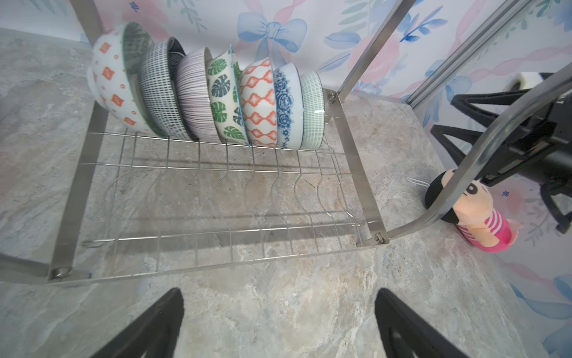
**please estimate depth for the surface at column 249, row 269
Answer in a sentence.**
The distance between the lens and the surface at column 249, row 269 is 27.4 centimeters.

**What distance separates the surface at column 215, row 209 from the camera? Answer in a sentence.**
The distance between the camera and the surface at column 215, row 209 comes out to 29.3 centimeters.

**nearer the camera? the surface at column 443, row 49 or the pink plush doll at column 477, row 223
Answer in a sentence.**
In this photo, of the surface at column 443, row 49 and the pink plush doll at column 477, row 223, the one closer to the camera is the pink plush doll at column 477, row 223.

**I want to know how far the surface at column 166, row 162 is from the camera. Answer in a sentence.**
The surface at column 166, row 162 lies at roughly 29.6 centimeters from the camera.

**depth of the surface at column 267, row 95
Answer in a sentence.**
The camera is separated from the surface at column 267, row 95 by 24.4 centimeters.

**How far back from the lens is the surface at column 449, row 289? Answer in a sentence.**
The camera is separated from the surface at column 449, row 289 by 37.1 centimeters.

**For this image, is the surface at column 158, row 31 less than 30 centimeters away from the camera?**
no

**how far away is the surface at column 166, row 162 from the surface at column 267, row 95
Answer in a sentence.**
The 3D distance between the surface at column 267, row 95 and the surface at column 166, row 162 comes to 17.6 centimeters.

